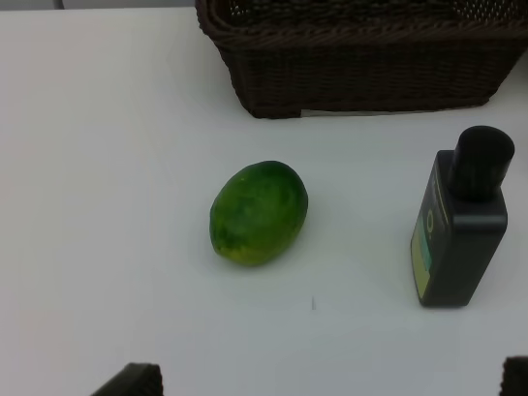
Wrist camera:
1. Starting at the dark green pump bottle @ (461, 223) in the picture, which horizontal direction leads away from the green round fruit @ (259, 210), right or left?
Right
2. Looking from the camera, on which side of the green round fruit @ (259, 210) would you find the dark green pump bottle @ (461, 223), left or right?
Right
